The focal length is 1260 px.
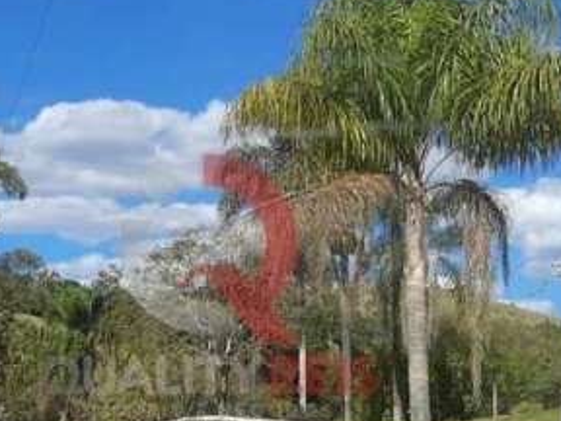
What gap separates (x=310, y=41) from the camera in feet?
55.7

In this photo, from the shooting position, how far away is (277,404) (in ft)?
143

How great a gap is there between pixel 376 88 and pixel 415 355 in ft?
11.6

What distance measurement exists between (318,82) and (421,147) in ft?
5.33

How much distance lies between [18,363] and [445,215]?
42708 millimetres

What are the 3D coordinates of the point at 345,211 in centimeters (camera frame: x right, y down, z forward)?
(83, 2, 1623)

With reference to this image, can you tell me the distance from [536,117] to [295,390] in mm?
32114

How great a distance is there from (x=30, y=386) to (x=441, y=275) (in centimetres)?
3508

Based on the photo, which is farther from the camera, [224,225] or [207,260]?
[207,260]

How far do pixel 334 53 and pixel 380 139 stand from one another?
131 centimetres

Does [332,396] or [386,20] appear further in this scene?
[332,396]

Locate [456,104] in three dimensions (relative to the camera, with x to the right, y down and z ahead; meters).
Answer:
(2.27, -1.36, 16.54)

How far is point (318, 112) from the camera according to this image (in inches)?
664

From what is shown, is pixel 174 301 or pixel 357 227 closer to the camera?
pixel 357 227

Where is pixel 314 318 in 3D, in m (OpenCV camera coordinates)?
(1.19, 3.77, 43.90)

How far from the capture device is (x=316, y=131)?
16.9 meters

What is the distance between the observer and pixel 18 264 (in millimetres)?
60791

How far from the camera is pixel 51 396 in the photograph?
52.6 m

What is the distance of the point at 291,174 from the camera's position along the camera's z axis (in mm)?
18055

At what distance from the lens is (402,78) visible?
16737 millimetres

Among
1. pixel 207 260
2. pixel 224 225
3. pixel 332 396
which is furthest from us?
pixel 332 396

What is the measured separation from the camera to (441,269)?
73.6ft

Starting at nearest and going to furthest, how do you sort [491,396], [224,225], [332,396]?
1. [224,225]
2. [332,396]
3. [491,396]
